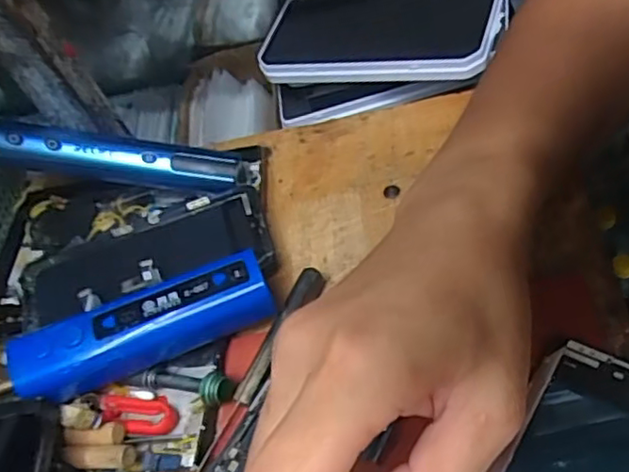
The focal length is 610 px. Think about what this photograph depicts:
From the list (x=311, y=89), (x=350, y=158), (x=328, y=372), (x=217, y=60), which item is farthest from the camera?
(x=217, y=60)

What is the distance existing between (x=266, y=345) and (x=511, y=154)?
0.559 ft

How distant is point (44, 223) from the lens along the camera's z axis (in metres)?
0.459

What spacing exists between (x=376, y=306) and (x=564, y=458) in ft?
0.479

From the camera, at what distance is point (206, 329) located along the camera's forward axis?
0.334 metres

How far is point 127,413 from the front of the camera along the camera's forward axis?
13.52 inches

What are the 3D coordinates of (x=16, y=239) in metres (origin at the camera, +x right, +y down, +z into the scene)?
(-0.201, 0.004, 0.454)

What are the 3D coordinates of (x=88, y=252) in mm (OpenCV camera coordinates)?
(-138, 11, 407)

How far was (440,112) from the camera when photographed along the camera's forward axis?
431 mm

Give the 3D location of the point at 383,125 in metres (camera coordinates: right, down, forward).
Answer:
(0.052, -0.078, 0.438)

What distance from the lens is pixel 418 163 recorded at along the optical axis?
408mm

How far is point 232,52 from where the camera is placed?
0.678 meters

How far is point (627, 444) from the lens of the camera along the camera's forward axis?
25.4 cm

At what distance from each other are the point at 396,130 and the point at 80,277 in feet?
0.745

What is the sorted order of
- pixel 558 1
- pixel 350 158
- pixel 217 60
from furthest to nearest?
pixel 217 60 > pixel 350 158 > pixel 558 1

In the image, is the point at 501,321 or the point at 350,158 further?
the point at 350,158

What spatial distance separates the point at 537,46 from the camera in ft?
0.937

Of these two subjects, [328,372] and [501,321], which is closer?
[328,372]

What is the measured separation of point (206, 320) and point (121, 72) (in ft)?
1.558

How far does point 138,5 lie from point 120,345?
24.05 inches

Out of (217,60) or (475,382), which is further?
(217,60)

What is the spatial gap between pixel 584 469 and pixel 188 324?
0.209 metres

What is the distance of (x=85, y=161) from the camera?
40.9 cm
